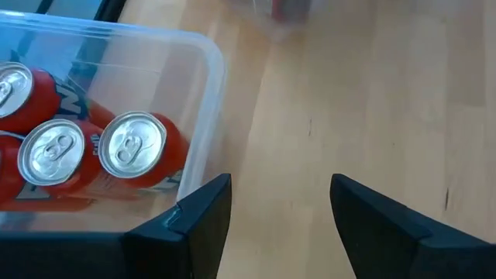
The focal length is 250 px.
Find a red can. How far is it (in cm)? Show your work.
Position in the image: (143, 146)
Endpoints: (134, 187), (151, 113)
Apparent span = √((151 - 134)² + (187 - 113)²) = 76 px
True span ≈ 5.8 cm
Depth = focal length · true span / apparent span = 250 · 5.8 / 76 = 19.1 cm
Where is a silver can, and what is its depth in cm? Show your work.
Position in the image: (52, 146)
Endpoints: (18, 152), (83, 152)
Apparent span = 83 - 18 = 65 px
True span ≈ 5.1 cm
Depth = focal length · true span / apparent span = 250 · 5.1 / 65 = 19.6 cm
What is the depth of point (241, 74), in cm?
34.1
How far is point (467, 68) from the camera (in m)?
0.32
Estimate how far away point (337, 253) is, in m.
0.27
